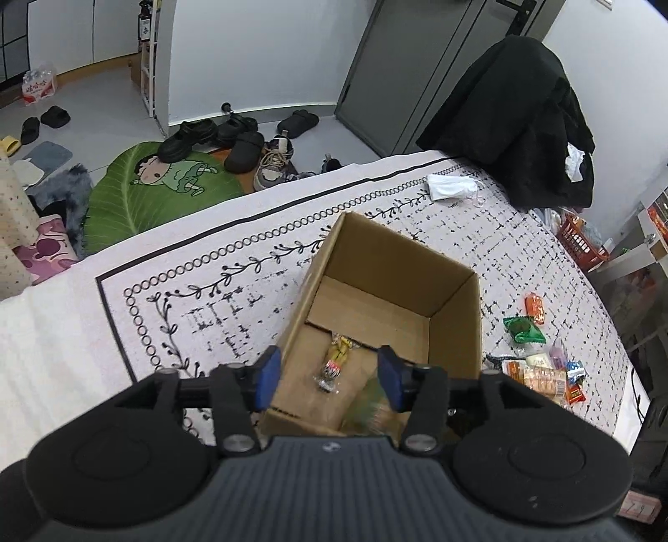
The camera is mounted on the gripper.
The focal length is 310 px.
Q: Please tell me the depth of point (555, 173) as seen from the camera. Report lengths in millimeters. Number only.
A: 574
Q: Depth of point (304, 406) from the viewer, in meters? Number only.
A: 0.261
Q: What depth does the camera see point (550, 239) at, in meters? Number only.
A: 0.553
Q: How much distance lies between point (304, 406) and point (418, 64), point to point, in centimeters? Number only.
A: 137.8
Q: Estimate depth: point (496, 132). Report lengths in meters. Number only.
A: 0.520
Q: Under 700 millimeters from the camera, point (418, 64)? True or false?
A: False.
